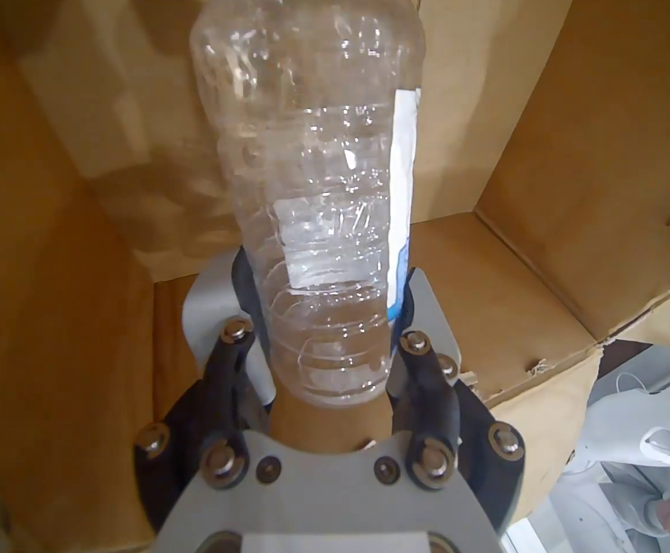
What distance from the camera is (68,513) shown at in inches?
2.88

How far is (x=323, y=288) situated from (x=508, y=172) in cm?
22.5

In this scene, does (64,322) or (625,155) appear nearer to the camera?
(64,322)

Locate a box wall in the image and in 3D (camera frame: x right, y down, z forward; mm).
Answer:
(548, 139), at (156, -100, 195)

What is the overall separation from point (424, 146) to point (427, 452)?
0.200 metres

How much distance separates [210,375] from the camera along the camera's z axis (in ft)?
0.244

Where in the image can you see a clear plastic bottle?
(311,198)

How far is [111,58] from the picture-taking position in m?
0.105

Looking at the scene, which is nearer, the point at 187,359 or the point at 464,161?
the point at 187,359

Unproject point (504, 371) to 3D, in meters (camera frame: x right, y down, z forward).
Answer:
(0.108, 0.060, 0.175)

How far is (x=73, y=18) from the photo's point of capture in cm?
9.0

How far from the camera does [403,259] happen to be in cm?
10.1

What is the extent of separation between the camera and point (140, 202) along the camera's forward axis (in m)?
0.153

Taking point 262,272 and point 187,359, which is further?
point 187,359

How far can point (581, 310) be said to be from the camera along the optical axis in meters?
0.202

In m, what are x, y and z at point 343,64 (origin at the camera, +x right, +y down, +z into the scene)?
(0.002, -0.052, 0.067)

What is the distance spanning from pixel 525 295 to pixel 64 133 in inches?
11.83

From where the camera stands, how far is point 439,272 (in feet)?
0.728

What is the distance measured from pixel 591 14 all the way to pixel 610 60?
31mm
